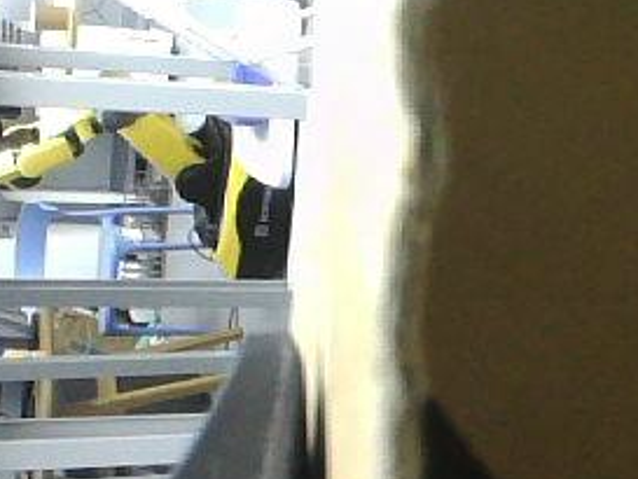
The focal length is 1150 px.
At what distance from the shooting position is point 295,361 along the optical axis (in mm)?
111

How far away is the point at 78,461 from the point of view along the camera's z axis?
1.716 metres

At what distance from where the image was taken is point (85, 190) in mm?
4865

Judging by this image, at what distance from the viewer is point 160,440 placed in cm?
174.3

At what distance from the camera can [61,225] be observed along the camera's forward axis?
4816 millimetres

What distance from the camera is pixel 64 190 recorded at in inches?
190.71

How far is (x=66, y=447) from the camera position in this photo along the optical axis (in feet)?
5.613
